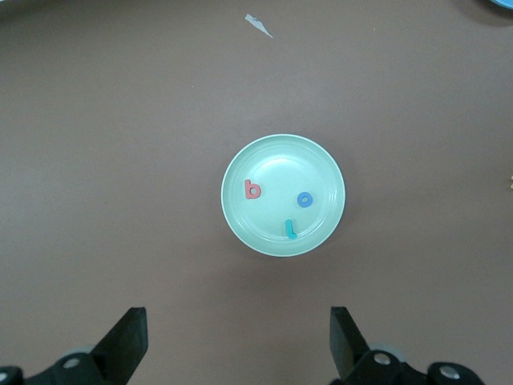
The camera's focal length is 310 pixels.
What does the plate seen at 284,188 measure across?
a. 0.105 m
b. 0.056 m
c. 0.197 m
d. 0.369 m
c

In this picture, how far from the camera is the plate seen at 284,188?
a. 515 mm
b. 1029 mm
a

